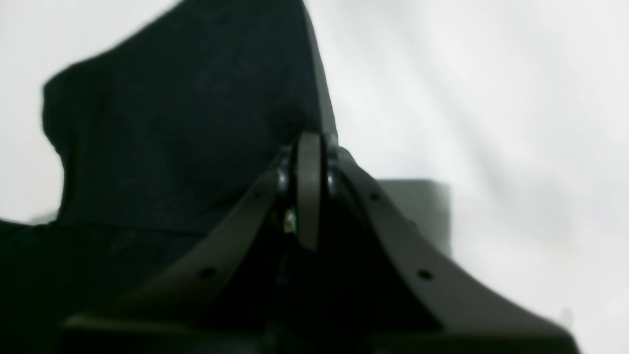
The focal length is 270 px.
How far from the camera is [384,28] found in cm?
13.2

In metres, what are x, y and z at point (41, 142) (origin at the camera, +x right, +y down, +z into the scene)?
(-0.196, -0.025, 0.190)

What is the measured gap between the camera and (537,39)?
11.7cm

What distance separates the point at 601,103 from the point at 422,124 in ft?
0.24

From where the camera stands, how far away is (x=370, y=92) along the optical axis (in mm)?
135

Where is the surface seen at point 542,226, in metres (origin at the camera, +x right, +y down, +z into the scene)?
(0.103, 0.022, 0.121)

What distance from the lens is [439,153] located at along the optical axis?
0.424ft

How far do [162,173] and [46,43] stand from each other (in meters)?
0.14

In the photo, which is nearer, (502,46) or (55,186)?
(502,46)

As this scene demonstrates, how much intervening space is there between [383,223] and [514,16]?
4.68 inches

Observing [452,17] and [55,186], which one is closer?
[452,17]

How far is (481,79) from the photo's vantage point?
0.404 feet

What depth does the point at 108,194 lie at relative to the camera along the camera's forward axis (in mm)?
162

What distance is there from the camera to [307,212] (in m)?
0.10

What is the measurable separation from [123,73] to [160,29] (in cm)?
3.4

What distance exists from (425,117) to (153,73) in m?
0.15

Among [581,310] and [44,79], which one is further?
[44,79]

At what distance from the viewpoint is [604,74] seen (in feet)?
0.37

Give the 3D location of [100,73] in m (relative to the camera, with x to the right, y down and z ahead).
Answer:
(-0.128, -0.062, 0.159)

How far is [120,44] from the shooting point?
16.1 cm

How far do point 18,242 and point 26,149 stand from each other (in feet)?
0.22
